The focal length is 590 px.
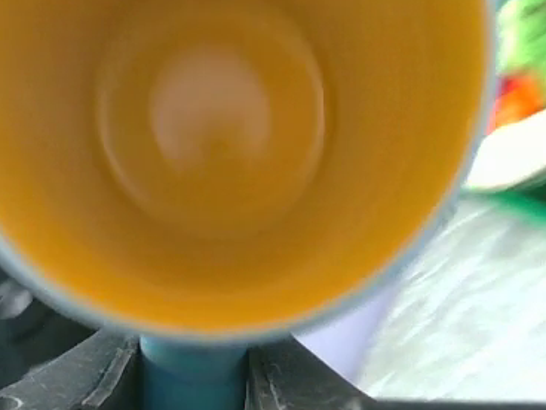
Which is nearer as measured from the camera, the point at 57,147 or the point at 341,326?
the point at 57,147

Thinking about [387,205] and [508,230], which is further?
[508,230]

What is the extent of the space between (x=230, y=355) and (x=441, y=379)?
59.8 centimetres

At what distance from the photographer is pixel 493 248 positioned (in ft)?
2.142

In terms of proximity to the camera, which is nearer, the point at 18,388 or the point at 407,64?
the point at 18,388

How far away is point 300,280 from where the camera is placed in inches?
3.96

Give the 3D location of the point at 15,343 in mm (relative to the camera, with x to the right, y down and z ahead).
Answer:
(-103, 56, 223)

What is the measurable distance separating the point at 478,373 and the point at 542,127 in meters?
0.251

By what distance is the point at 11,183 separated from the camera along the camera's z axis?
0.315 feet

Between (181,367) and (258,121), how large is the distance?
52 mm

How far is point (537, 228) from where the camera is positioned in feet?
1.989

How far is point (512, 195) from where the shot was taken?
0.570 metres

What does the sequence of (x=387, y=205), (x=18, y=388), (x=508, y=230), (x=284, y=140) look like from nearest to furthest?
(x=18, y=388)
(x=387, y=205)
(x=284, y=140)
(x=508, y=230)

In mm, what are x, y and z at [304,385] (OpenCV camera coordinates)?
(4, 26, 84)

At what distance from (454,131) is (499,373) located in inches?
21.53

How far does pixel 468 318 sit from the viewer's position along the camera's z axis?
64.8 cm

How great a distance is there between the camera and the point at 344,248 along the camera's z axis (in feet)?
0.330

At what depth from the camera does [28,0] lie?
98 mm

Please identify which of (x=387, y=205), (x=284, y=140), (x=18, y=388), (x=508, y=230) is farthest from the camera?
(x=508, y=230)

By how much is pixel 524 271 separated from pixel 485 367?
0.340 ft

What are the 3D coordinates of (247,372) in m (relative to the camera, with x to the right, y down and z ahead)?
(-0.005, 0.033, 0.113)

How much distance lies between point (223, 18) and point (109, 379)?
7.4 centimetres

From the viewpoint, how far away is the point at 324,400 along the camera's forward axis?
78mm
